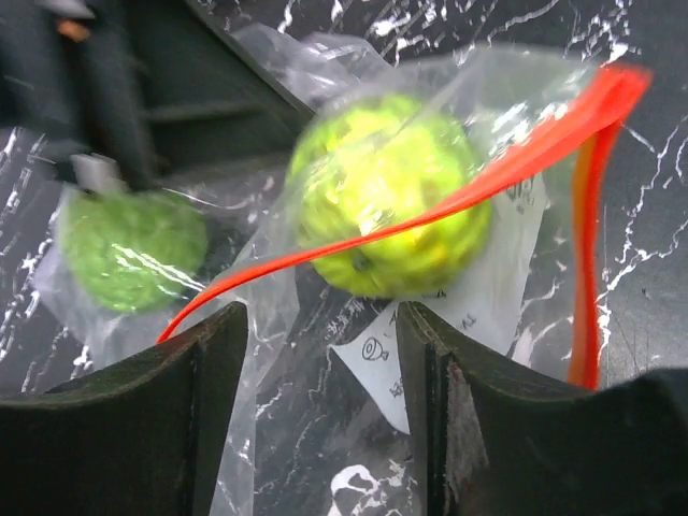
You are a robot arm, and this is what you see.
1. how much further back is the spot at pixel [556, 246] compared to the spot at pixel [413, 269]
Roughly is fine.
3 cm
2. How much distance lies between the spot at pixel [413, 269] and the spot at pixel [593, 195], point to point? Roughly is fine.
9 cm
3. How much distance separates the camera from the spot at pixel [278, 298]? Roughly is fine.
22 cm
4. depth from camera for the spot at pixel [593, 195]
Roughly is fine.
16 cm
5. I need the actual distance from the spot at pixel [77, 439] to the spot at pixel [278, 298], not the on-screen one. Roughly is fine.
17 cm
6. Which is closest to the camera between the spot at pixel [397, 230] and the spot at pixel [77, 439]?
The spot at pixel [77, 439]
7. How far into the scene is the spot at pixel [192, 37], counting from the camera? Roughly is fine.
14 cm
